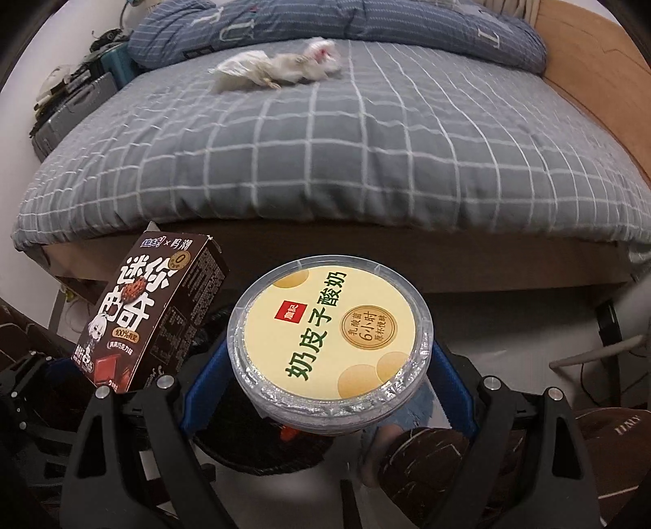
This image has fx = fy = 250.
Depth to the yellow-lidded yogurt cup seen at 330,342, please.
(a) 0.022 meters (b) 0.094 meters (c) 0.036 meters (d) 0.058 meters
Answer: (b) 0.094 meters
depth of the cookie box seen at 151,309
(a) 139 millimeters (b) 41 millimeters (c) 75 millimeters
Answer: (a) 139 millimeters
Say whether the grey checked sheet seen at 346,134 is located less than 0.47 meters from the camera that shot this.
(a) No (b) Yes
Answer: (b) Yes
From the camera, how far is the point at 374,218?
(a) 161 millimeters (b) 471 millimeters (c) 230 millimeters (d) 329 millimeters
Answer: (c) 230 millimeters
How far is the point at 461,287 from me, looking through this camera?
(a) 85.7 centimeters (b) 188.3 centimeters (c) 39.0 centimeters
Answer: (c) 39.0 centimeters
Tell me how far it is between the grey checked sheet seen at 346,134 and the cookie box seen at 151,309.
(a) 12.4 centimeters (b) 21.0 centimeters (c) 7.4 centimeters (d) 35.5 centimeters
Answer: (b) 21.0 centimeters
